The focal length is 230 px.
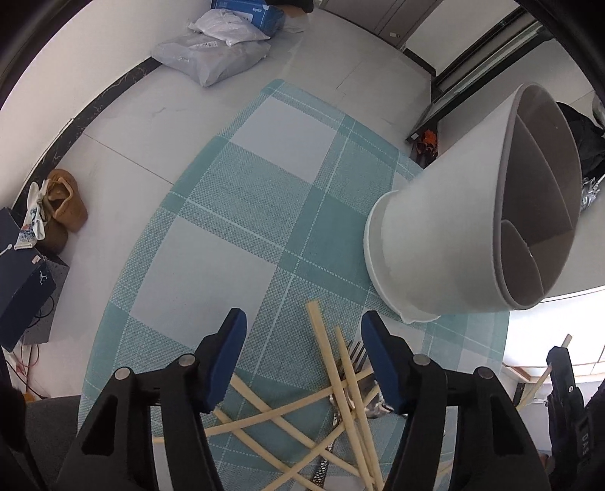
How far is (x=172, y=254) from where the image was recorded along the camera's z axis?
0.129 metres

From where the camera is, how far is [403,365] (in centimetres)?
7.2

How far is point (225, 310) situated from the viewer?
0.135 metres

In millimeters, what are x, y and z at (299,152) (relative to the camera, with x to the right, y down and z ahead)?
(-2, -88, 178)

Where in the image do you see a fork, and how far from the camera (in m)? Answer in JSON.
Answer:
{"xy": [354, 353], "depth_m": 0.157}

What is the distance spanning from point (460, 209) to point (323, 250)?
0.099 metres

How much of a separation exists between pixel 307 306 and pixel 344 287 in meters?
0.038

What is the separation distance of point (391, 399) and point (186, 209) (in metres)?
0.152

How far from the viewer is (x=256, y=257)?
0.487 ft

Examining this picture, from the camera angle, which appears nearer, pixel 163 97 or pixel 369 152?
pixel 369 152

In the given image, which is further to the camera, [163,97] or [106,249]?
[163,97]

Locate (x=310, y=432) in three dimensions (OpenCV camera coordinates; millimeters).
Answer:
(6, 123, 133)

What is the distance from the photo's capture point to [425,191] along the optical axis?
0.116 metres

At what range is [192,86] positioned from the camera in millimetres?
608

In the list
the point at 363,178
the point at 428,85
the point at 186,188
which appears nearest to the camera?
the point at 186,188

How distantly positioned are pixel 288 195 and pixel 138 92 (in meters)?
0.901

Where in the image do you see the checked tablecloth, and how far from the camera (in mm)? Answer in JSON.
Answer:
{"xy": [235, 212], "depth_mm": 149}

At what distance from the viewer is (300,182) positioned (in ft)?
0.565

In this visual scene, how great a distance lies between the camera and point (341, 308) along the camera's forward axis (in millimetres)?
162
